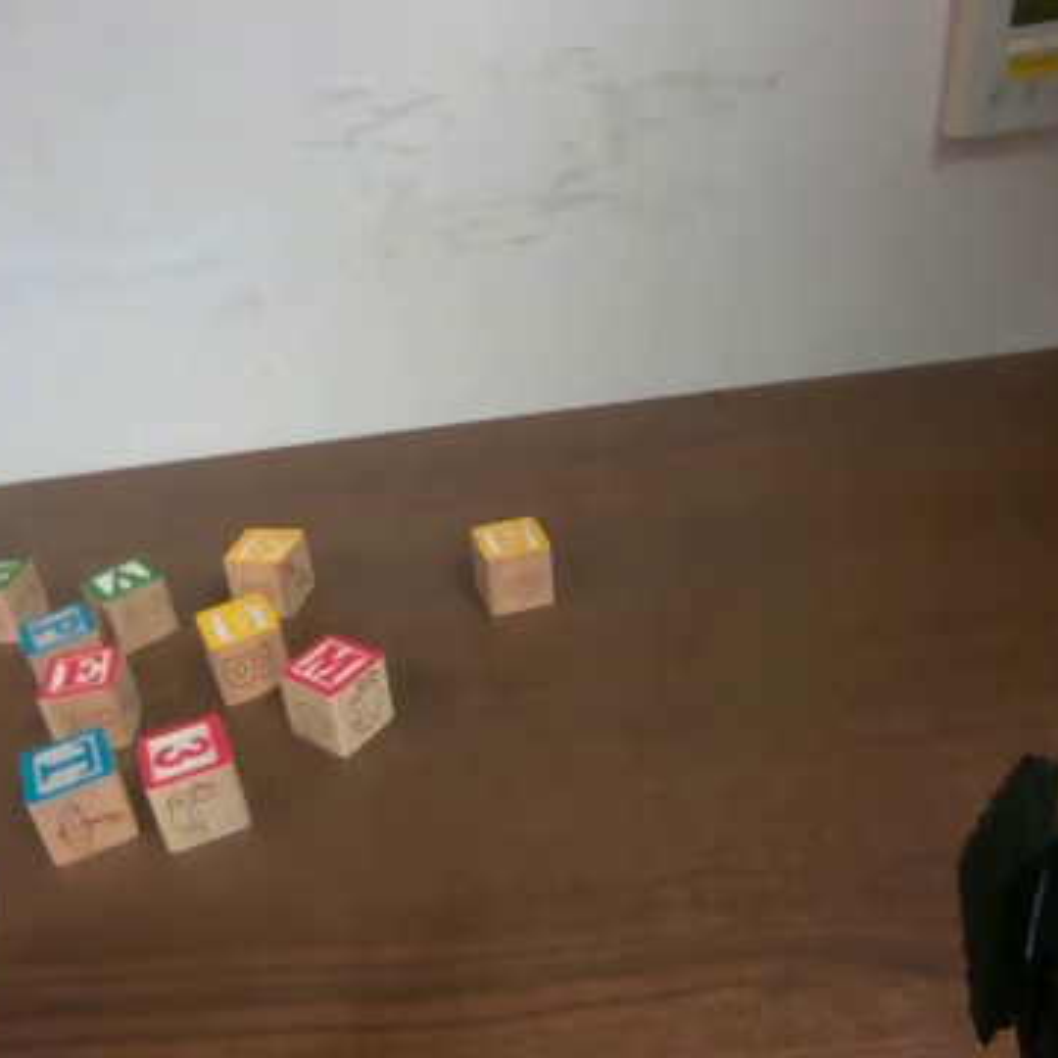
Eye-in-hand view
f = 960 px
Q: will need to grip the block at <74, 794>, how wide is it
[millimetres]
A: about 31 mm
